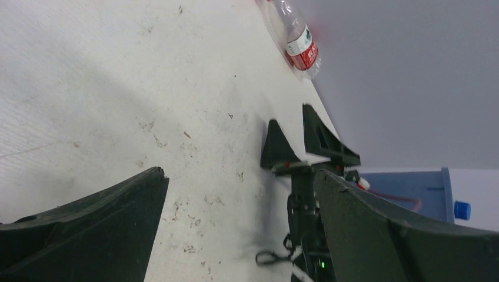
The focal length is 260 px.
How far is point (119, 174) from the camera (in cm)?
24.5
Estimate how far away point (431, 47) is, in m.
0.500
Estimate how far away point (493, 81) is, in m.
0.521
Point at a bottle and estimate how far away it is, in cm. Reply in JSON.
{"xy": [302, 50], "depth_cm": 51.3}
